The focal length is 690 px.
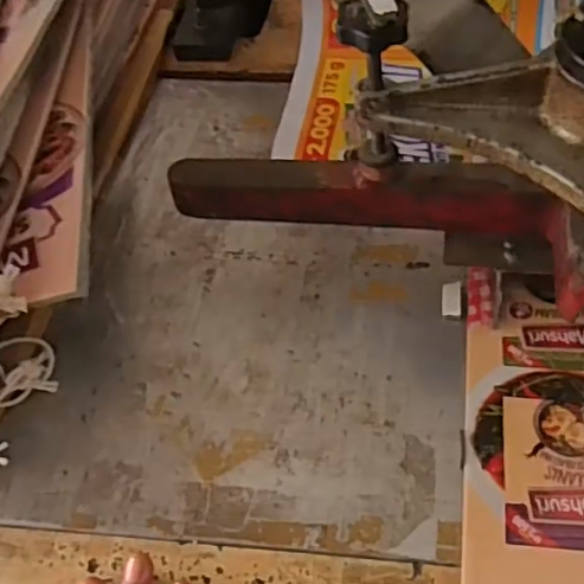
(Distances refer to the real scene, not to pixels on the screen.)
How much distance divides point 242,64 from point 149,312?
278 millimetres

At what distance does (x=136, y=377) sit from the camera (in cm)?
44.9

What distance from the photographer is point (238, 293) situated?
48.3 cm

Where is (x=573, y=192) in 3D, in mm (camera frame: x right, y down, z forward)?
(135, -47, 320)

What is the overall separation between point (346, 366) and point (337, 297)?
0.182 feet

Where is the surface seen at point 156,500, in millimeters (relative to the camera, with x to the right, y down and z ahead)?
(-74, 117, 395)

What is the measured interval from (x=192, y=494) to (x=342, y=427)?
93mm

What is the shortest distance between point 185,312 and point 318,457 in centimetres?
14.5

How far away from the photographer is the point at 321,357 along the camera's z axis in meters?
0.44

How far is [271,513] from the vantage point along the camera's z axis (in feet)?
1.25

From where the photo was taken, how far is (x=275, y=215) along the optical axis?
0.44 meters

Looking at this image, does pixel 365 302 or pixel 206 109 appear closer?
pixel 365 302

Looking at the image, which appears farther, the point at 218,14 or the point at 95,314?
the point at 218,14

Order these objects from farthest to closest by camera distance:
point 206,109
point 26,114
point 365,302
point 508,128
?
point 206,109
point 26,114
point 365,302
point 508,128

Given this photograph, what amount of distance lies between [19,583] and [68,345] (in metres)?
0.15

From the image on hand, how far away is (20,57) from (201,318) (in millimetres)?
233

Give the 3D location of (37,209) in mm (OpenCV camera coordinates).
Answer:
(-159, -52, 465)

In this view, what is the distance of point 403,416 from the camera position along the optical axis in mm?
406

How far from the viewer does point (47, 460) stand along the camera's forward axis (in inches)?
16.61

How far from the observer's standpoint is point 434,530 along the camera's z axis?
1.186 feet

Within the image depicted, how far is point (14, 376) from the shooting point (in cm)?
43.7

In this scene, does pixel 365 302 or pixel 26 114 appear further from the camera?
pixel 26 114

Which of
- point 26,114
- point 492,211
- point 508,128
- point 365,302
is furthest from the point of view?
point 26,114
